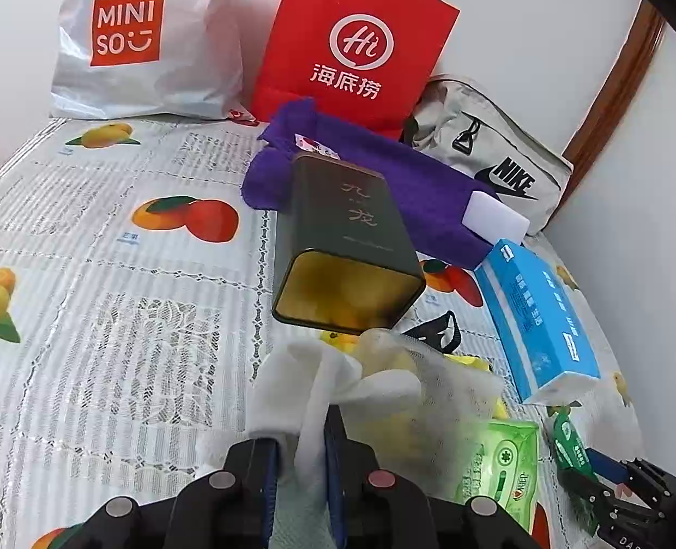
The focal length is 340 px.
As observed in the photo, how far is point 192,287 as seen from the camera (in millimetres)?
194

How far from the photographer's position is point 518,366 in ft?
0.85

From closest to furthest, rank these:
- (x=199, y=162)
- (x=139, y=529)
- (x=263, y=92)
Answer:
1. (x=139, y=529)
2. (x=199, y=162)
3. (x=263, y=92)

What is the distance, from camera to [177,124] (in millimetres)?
344

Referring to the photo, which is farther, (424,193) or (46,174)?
(424,193)

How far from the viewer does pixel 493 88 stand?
551mm

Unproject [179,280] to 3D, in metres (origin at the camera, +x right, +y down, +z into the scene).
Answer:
(-0.098, 0.001, 0.194)

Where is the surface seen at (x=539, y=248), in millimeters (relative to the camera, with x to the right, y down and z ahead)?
(386, -64, 557)

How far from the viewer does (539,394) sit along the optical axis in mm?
233

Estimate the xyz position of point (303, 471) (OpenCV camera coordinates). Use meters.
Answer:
(-0.010, 0.060, 0.090)

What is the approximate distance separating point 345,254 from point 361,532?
132mm

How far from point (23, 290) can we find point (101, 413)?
4.09 inches

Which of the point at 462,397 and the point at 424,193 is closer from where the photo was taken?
the point at 462,397

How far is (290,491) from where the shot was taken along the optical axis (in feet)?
0.30

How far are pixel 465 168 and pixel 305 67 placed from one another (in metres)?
0.28

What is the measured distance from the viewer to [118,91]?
28.2 cm

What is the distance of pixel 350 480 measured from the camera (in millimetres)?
70

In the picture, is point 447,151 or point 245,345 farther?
point 447,151

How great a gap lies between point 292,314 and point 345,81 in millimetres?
363

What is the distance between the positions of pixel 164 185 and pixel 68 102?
235mm

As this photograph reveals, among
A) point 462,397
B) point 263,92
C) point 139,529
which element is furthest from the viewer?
point 263,92

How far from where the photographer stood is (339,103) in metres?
0.43

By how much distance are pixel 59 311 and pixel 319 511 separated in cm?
17.5
